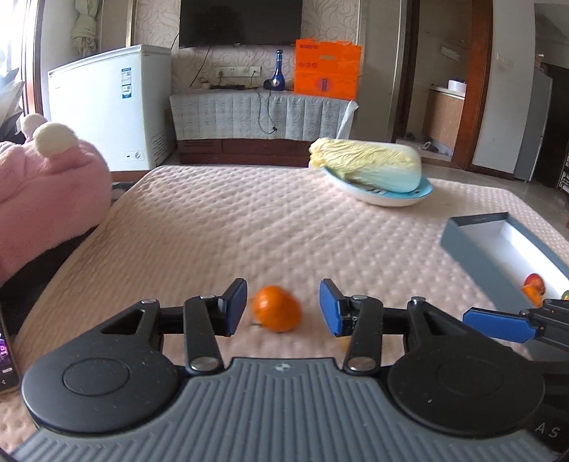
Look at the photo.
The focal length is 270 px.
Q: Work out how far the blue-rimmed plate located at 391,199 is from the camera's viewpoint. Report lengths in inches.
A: 14.8 inches.
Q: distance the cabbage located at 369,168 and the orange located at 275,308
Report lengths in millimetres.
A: 309 millimetres.
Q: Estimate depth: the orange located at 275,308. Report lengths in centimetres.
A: 19.3 centimetres.
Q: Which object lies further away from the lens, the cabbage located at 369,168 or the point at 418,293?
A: The cabbage located at 369,168.
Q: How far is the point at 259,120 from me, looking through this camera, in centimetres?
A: 162.0 centimetres.
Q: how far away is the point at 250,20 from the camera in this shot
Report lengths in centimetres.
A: 151.3 centimetres.
